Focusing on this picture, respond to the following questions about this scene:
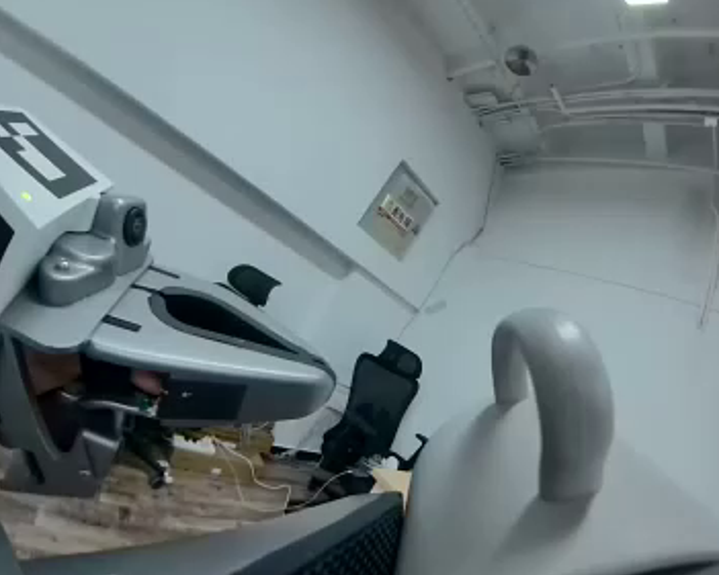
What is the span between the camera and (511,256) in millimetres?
2017

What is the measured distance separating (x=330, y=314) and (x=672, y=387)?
192.2cm

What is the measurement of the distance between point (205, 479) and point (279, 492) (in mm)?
401

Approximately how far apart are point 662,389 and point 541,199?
1.554 metres

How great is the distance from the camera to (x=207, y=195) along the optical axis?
1537mm

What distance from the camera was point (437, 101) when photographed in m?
1.963

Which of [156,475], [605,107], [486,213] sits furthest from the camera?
[486,213]

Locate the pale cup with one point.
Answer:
[539,488]

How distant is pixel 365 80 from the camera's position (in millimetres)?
1714

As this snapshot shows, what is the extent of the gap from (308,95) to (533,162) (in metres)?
1.725

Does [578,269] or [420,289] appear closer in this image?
[578,269]

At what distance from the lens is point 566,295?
5.202 feet

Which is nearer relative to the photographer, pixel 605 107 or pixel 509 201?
pixel 605 107

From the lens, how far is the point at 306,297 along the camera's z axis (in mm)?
1870

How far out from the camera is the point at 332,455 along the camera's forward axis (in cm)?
139.7

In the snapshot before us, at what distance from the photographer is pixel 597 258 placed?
5.065 feet

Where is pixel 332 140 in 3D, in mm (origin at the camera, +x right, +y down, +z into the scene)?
(-159, -822, 1714)

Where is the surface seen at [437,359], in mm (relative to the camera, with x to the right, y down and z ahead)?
(530, 485, 2026)
